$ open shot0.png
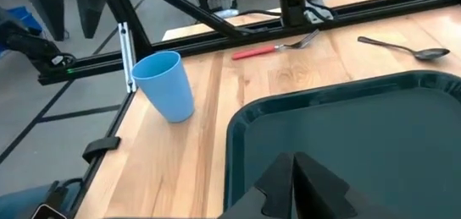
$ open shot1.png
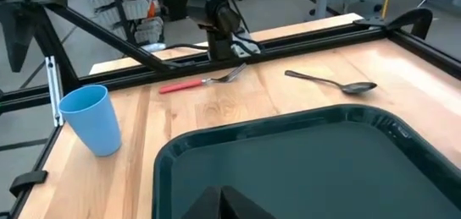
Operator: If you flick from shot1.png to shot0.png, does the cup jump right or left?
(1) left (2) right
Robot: (2) right
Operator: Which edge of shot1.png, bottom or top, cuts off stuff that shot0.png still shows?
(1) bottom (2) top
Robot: (1) bottom
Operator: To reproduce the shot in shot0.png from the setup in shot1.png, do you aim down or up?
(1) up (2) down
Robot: (2) down
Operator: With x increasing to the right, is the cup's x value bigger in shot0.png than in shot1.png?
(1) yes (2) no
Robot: (1) yes
